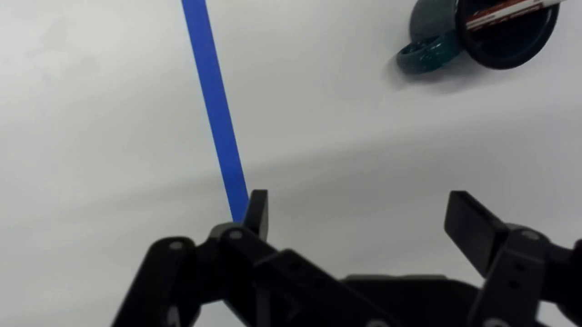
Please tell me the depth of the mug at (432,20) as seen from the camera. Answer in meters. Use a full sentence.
The z-distance from the camera to the mug at (432,20) is 0.330 meters.
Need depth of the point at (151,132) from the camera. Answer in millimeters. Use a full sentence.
In this image, the depth of the point at (151,132) is roughly 363 millimeters.
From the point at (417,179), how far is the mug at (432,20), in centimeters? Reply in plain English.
Straight-line distance, the point at (417,179) to the mug at (432,20): 18.4 centimeters.
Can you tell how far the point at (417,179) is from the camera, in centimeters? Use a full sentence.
Relative to the camera, the point at (417,179) sits at a depth of 41.7 centimeters.
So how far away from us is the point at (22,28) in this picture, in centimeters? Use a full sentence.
The point at (22,28) appears at a camera distance of 32.5 centimeters.
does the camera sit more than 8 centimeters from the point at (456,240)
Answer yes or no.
yes
